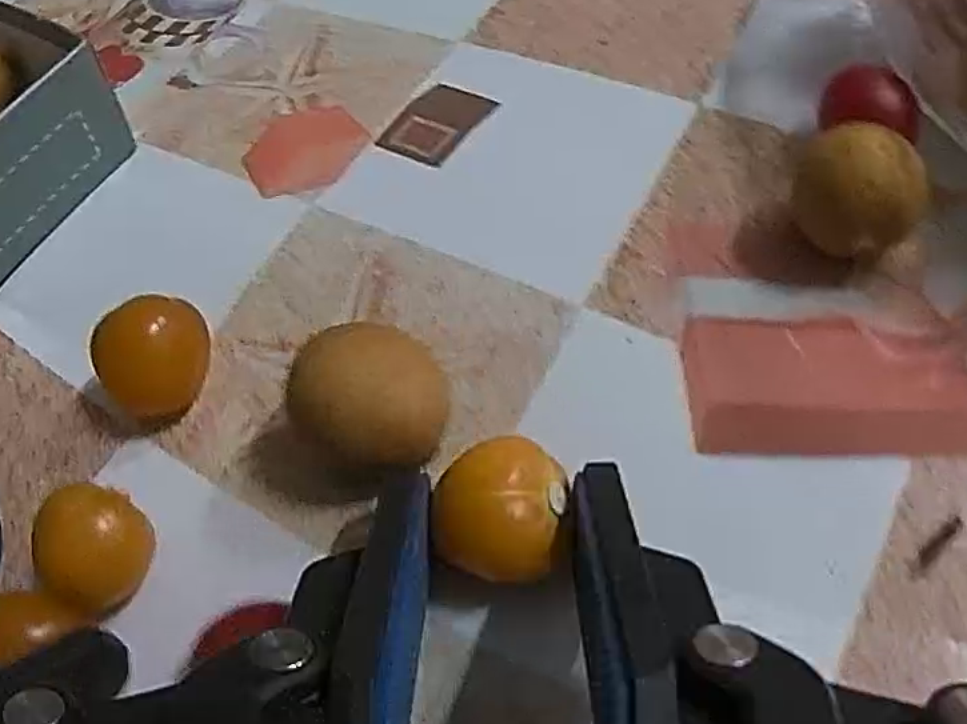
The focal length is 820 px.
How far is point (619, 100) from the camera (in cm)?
18.6
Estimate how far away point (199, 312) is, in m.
0.15
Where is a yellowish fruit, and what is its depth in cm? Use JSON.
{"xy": [504, 494], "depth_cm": 11.1}
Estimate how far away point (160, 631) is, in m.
0.12
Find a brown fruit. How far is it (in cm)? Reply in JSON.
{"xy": [364, 386], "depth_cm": 12.5}
